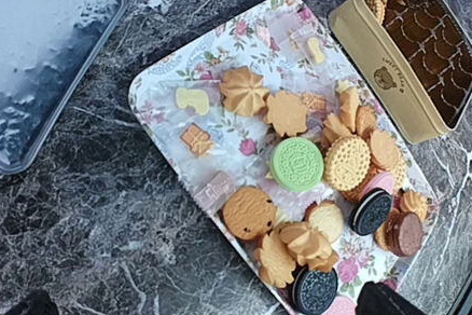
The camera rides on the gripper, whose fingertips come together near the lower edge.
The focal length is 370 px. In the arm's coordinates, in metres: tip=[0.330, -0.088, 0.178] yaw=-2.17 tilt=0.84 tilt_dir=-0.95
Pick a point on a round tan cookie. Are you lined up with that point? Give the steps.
Round tan cookie: at (248, 210)
Spot straight below the gripper: (123, 273)
Offset right in the picture ≈ 0.089 m
Offset up in the picture ≈ 0.046 m
Picture right, in the arm's axes = (cos(yaw), sin(yaw)) = (cos(-2.17), sin(-2.17)) = (-0.564, -0.826)
Picture up, in the arm's axes = (-sin(yaw), cos(yaw)) = (0.826, -0.564)
Move = offset right × picture right + offset up × picture up = 0.089 × (-0.564, -0.826) + 0.046 × (0.826, -0.564) = (-0.012, -0.099) m
Goal = tip + move = (0.330, -0.088) + (-0.012, -0.099) = (0.318, -0.187) m
Length of the move = √((-0.012)² + (-0.099)²) = 0.100 m
Lined up (within 0.02 m)? 0.100 ≥ 0.02, so no
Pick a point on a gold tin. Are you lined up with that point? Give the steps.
Gold tin: at (397, 76)
Spot straight below the gripper: (123, 273)
Offset right in the picture ≈ 0.257 m
Offset up in the picture ≈ 0.175 m
Picture right, in the arm's axes = (cos(yaw), sin(yaw)) = (cos(-2.17), sin(-2.17)) = (-0.564, -0.826)
Picture up, in the arm's axes = (-sin(yaw), cos(yaw)) = (0.826, -0.564)
Move = offset right × picture right + offset up × picture up = 0.257 × (-0.564, -0.826) + 0.175 × (0.826, -0.564) = (0.000, -0.311) m
Goal = tip + move = (0.330, -0.088) + (0.000, -0.311) = (0.330, -0.399) m
Length of the move = √(0.000² + (-0.311)²) = 0.311 m
Lined up (within 0.02 m)? 0.311 ≥ 0.02, so no
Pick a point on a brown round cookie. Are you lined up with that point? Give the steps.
Brown round cookie: at (406, 233)
Spot straight below the gripper: (123, 273)
Offset right in the picture ≈ 0.252 m
Offset up in the picture ≈ 0.018 m
Picture right, in the arm's axes = (cos(yaw), sin(yaw)) = (cos(-2.17), sin(-2.17)) = (-0.564, -0.826)
Picture up, in the arm's axes = (-sin(yaw), cos(yaw)) = (0.826, -0.564)
Move = offset right × picture right + offset up × picture up = 0.252 × (-0.564, -0.826) + 0.018 × (0.826, -0.564) = (-0.127, -0.218) m
Goal = tip + move = (0.330, -0.088) + (-0.127, -0.218) = (0.203, -0.306) m
Length of the move = √((-0.127)² + (-0.218)²) = 0.252 m
Lined up (within 0.02 m)? 0.252 ≥ 0.02, so no
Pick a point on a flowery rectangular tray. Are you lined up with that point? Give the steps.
Flowery rectangular tray: at (265, 39)
Spot straight below the gripper: (123, 273)
Offset right in the picture ≈ 0.119 m
Offset up in the picture ≈ 0.202 m
Picture right, in the arm's axes = (cos(yaw), sin(yaw)) = (cos(-2.17), sin(-2.17)) = (-0.564, -0.826)
Picture up, in the arm's axes = (-sin(yaw), cos(yaw)) = (0.826, -0.564)
Move = offset right × picture right + offset up × picture up = 0.119 × (-0.564, -0.826) + 0.202 × (0.826, -0.564) = (0.100, -0.212) m
Goal = tip + move = (0.330, -0.088) + (0.100, -0.212) = (0.430, -0.300) m
Length of the move = √(0.100² + (-0.212)²) = 0.234 m
Lined up (within 0.02 m)? 0.234 ≥ 0.02, so no
